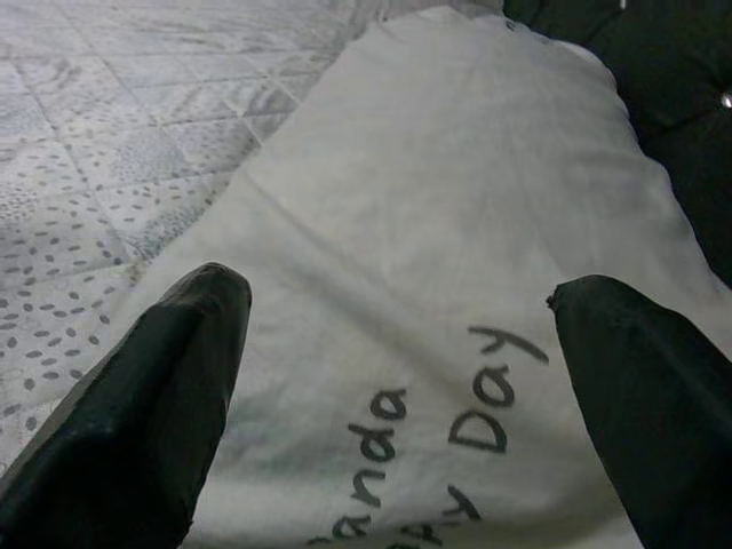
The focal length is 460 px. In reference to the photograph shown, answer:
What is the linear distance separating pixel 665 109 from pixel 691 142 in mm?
62

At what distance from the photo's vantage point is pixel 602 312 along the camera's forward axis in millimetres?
83

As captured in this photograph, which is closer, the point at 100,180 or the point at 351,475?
the point at 351,475

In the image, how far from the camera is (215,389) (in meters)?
0.08

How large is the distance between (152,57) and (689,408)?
0.75 metres

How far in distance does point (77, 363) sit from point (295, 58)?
0.60 metres

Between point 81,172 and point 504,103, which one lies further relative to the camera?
point 81,172

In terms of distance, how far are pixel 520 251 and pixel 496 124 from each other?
0.364 feet

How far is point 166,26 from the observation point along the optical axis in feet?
2.41

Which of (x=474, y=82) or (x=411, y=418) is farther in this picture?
(x=474, y=82)

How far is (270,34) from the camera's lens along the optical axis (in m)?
0.79

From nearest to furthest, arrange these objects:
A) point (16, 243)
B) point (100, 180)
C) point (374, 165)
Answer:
point (374, 165)
point (16, 243)
point (100, 180)

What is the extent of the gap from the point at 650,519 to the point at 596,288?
0.04 meters

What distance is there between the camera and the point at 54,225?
0.38 m

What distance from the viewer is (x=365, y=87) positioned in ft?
1.12

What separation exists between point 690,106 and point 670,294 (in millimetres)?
315

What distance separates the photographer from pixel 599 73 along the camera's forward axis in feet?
1.51

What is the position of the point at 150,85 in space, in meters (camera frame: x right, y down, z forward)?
(-0.276, -0.236, 0.586)

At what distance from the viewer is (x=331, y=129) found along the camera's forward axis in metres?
0.30

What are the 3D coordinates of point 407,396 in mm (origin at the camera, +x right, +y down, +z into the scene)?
(17, 53, 198)

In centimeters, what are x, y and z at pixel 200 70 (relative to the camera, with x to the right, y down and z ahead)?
(-23.3, -28.0, 64.3)

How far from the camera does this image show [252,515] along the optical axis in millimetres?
210

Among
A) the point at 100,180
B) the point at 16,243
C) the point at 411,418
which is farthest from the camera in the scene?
the point at 100,180
